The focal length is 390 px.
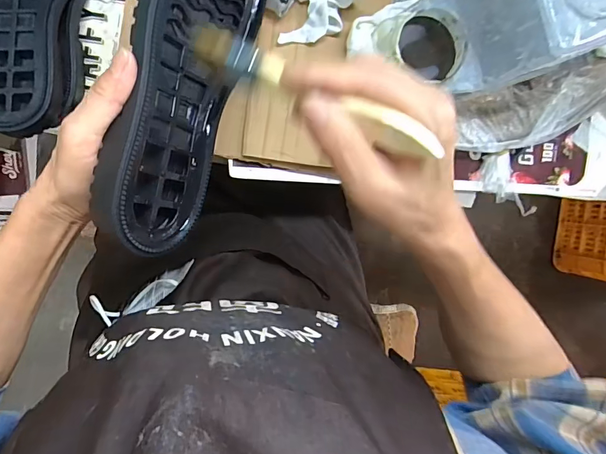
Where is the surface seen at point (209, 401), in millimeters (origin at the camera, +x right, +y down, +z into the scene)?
(-40, 73, 167)

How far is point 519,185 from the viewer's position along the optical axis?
47.0 centimetres

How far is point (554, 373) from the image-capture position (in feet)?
1.02

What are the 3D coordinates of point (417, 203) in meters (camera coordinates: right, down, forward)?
(0.058, -0.013, 0.212)

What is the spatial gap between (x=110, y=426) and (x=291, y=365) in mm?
88

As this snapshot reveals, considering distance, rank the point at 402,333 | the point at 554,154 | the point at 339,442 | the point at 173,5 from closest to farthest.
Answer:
1. the point at 339,442
2. the point at 173,5
3. the point at 554,154
4. the point at 402,333

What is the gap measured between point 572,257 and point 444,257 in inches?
55.71

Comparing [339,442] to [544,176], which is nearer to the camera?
[339,442]

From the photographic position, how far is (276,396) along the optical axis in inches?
7.27

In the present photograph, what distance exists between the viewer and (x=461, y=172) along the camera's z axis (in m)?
0.47

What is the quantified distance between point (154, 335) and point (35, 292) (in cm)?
11.9

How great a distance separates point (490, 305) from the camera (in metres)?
0.28

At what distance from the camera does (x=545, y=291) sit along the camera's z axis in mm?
1400

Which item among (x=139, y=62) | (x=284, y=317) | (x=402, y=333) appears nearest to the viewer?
(x=139, y=62)

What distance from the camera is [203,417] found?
16.0cm

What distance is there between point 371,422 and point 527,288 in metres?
1.44

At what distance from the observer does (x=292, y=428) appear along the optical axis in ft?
0.58

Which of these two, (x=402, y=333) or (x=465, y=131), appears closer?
(x=465, y=131)

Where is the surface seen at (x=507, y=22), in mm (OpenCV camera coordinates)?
(164, -168, 329)

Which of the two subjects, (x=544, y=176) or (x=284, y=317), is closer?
(x=284, y=317)

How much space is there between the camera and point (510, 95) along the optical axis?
444 millimetres

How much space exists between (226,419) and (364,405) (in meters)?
0.09

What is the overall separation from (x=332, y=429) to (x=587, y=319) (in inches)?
59.87
